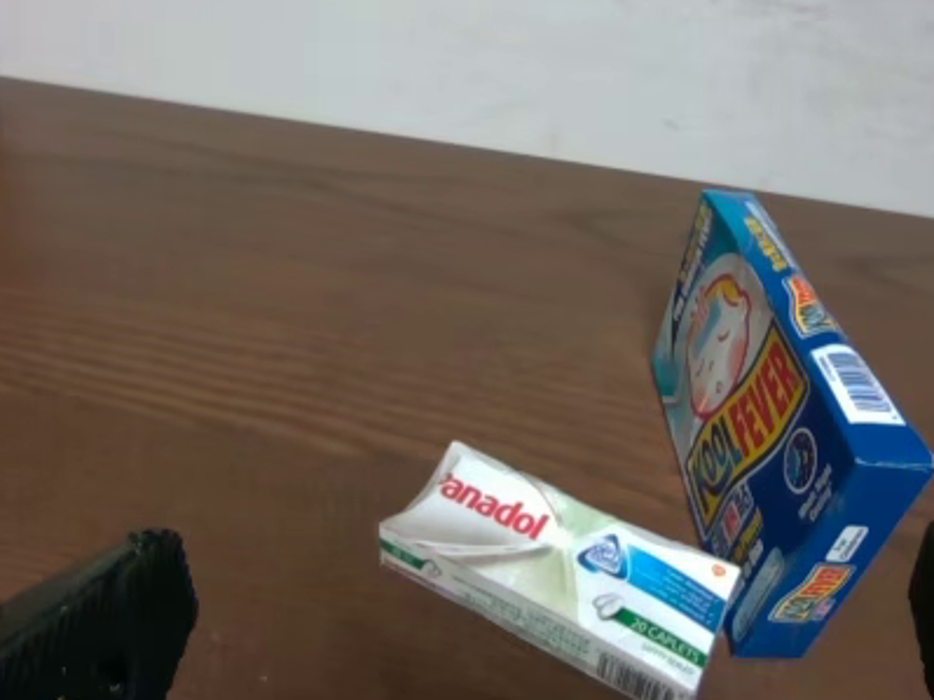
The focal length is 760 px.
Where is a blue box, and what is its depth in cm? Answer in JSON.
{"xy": [806, 460], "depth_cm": 23.6}
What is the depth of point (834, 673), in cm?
26.7
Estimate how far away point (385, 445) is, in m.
0.34
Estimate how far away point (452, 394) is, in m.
0.37
